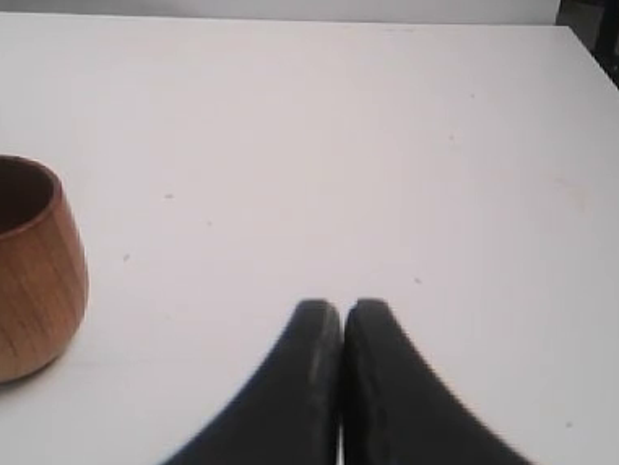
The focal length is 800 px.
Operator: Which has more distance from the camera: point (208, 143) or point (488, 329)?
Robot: Point (208, 143)
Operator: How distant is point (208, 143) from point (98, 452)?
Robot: 9.5 inches
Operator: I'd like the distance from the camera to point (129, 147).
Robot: 20.0 inches
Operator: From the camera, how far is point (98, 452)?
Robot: 12.7 inches
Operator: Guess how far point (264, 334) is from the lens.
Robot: 14.9 inches
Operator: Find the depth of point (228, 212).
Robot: 17.9 inches
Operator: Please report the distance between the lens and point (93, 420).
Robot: 13.2 inches
